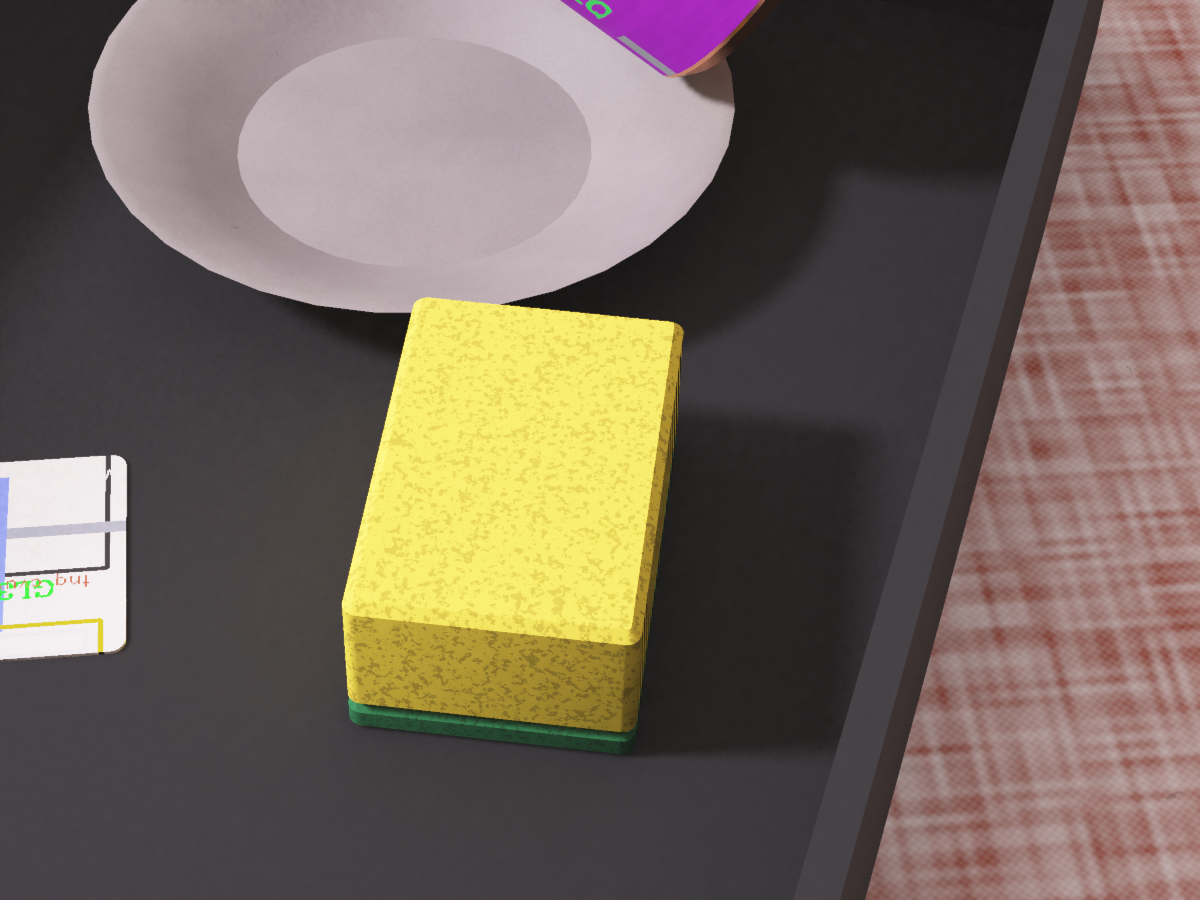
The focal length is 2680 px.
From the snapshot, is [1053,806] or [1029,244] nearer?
[1053,806]

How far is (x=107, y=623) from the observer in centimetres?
54.1

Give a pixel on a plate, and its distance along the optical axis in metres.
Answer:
(399, 144), 0.640 metres

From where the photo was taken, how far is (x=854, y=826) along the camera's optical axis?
1.395ft

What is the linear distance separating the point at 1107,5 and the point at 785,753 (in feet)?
0.865

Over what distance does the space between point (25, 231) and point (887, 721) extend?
0.897ft

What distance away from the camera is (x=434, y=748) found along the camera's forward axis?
0.523 meters

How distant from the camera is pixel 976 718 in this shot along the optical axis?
0.535 meters

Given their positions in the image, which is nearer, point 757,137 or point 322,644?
point 322,644

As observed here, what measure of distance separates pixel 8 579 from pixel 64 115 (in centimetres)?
14.9

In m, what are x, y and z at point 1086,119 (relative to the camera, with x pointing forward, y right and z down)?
(0.665, 0.121, -0.082)

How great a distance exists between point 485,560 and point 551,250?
4.71 inches

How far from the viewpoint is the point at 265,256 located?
60.0cm

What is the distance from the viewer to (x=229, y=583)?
0.550 meters

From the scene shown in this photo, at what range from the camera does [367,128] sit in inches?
25.36

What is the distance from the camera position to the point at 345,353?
1.959 ft

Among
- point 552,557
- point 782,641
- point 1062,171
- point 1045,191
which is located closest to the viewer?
point 552,557

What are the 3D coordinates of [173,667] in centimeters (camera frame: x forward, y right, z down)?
(53.5, -8.5, 4.3)
